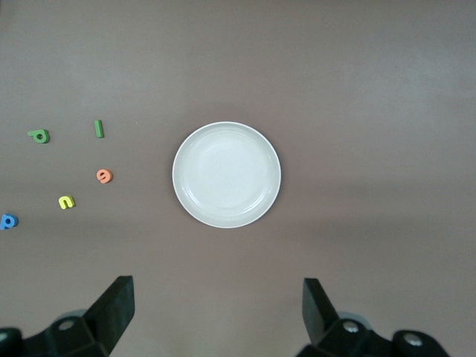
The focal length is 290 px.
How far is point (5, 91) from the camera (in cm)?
51.9
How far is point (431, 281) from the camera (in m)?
0.592
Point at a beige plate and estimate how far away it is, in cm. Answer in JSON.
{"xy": [227, 174], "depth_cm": 54.4}
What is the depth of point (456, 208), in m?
0.562
